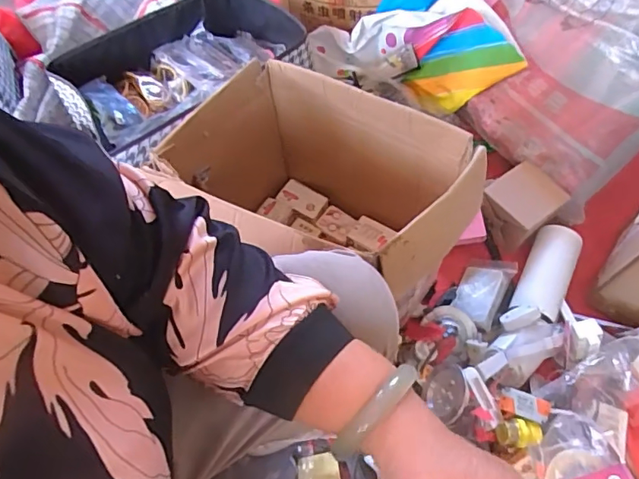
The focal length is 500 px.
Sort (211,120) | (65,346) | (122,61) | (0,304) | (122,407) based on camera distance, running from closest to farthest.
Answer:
(0,304), (65,346), (122,407), (211,120), (122,61)

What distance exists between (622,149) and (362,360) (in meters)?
0.74

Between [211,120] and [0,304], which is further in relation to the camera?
[211,120]

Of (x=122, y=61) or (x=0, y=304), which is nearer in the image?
(x=0, y=304)

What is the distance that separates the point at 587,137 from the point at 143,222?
0.79 meters

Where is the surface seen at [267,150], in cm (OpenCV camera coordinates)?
(-8.4, -14.9, 82.8)

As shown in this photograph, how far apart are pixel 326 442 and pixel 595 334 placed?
17.17 inches

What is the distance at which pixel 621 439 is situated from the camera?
691mm

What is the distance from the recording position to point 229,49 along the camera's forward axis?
3.420 feet

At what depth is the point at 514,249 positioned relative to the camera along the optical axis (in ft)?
2.93

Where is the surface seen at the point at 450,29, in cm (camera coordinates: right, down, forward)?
(25.5, -40.8, 94.8)

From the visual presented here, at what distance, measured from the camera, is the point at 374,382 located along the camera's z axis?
0.32 m

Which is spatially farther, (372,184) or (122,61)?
(122,61)

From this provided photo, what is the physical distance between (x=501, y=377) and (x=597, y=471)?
168 millimetres

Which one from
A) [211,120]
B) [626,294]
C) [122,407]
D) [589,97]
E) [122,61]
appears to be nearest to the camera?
[122,407]

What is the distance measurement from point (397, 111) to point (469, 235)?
0.34 meters

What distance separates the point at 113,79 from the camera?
101.9cm

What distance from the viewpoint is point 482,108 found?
953 millimetres

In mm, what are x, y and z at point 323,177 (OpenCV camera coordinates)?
(8, -110, 873)

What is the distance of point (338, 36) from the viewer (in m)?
1.02

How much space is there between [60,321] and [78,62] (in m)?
0.90

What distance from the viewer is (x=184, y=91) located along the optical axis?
965mm

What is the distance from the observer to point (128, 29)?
102.0 cm
